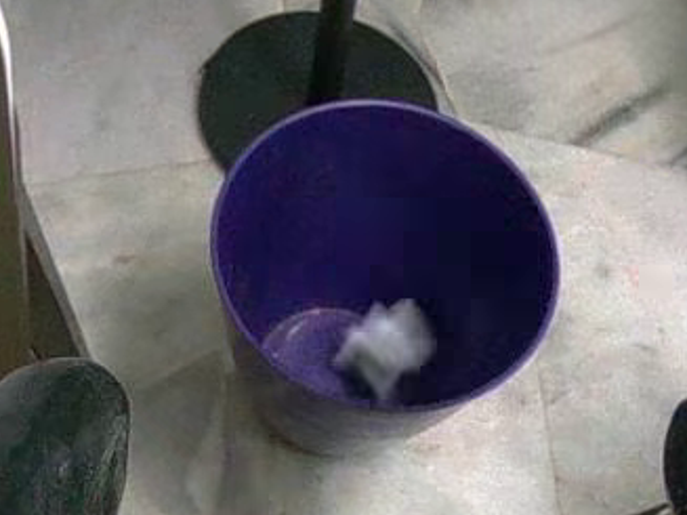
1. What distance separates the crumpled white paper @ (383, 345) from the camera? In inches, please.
It's roughly 33 inches from the lens.
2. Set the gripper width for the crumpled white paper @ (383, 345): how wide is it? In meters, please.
Just about 0.09 meters.
